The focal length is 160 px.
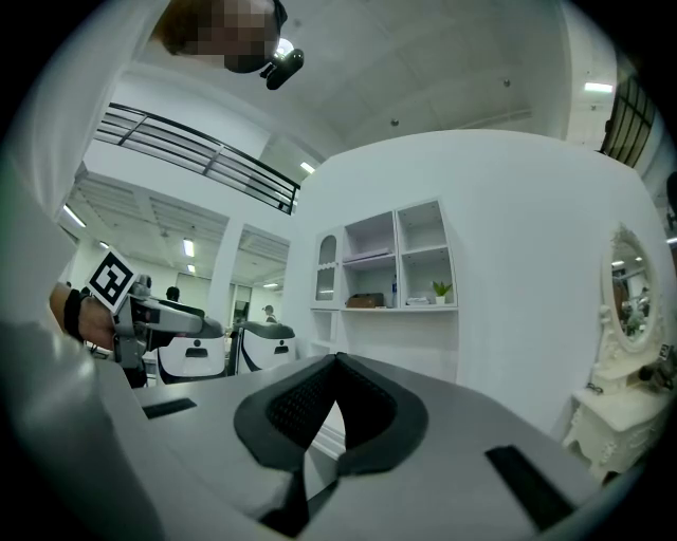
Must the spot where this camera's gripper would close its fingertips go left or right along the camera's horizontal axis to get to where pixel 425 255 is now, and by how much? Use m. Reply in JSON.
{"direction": "right", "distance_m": 0.508}

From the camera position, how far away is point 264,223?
2.315m

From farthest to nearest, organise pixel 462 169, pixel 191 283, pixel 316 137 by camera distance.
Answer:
pixel 191 283, pixel 316 137, pixel 462 169

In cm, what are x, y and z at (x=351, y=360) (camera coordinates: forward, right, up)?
(9.8, 0.9, -6.0)

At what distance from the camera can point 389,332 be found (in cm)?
106.2

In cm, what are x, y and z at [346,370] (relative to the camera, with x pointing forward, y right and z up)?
(9.5, 0.5, -6.5)

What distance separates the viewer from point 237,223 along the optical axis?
6.636 ft

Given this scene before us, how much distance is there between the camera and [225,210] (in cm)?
191.8

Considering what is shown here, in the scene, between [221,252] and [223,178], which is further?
[223,178]

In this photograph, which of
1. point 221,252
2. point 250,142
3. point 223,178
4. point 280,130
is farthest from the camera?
point 280,130

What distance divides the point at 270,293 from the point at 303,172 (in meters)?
4.094

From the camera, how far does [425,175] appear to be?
1.138m

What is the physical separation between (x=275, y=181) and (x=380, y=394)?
3567mm

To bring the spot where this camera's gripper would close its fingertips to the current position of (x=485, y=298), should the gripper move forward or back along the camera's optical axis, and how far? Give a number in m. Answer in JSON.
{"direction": "forward", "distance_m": 0.599}

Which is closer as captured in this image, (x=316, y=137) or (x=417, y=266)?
(x=417, y=266)

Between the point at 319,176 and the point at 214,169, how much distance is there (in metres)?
1.805

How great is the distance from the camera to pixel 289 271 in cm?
229.2

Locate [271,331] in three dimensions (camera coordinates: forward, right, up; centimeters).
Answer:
(145.5, -66.9, -59.3)

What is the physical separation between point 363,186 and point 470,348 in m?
1.735

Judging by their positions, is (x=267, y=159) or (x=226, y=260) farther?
(x=267, y=159)

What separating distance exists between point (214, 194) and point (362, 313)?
250.3 centimetres

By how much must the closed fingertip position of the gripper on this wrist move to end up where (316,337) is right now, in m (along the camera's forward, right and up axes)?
(1.100, -0.169, -0.474)

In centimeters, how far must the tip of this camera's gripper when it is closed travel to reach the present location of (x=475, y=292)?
102.1

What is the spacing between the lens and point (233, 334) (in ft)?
5.030

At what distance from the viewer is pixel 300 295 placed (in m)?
1.946

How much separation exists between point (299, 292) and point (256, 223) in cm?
128.0

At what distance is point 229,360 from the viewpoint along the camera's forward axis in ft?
4.733
